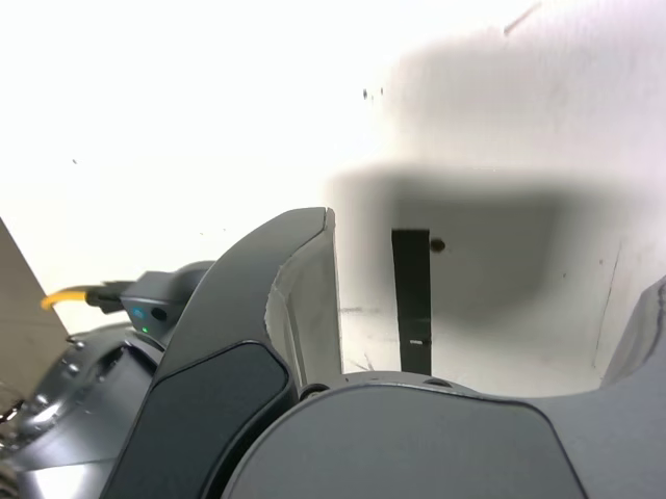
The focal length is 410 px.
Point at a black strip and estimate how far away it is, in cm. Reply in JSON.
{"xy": [410, 244], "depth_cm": 22.3}
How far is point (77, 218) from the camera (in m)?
0.269
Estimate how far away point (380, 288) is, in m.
0.243
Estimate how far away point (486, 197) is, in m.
0.199
